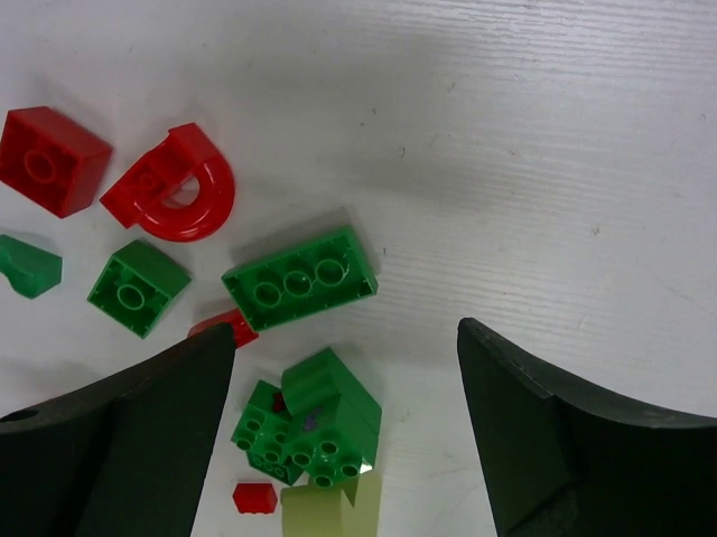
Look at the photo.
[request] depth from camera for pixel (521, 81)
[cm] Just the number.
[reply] 16.1
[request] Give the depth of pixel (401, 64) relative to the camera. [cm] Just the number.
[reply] 16.3
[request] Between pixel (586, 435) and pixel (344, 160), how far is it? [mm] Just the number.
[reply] 143
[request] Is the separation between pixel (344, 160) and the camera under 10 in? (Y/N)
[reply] Y
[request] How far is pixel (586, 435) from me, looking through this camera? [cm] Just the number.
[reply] 6.4
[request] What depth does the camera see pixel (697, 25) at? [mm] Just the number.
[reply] 147
